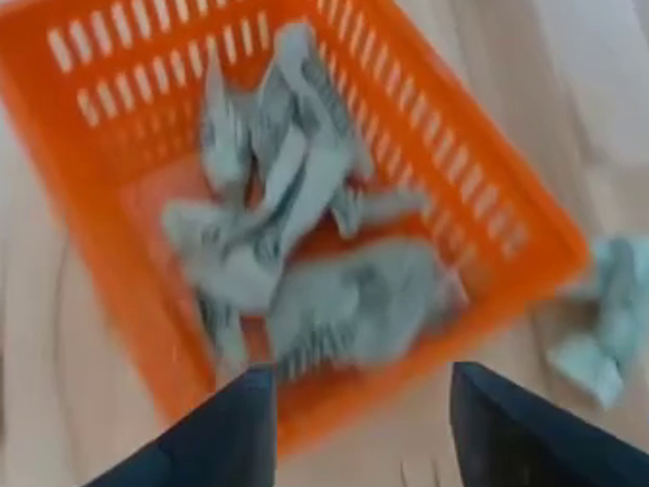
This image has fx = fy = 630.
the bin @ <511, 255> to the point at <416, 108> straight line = 5 centimetres.
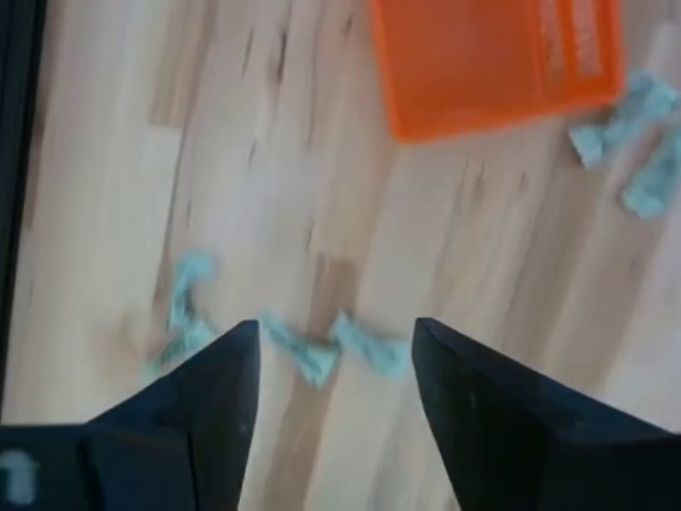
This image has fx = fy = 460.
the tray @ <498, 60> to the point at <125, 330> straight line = 29 centimetres.
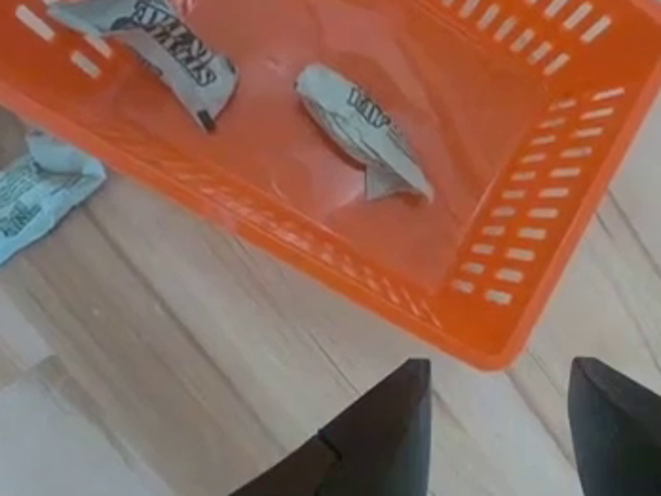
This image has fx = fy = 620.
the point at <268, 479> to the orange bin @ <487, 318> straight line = 12 centimetres.
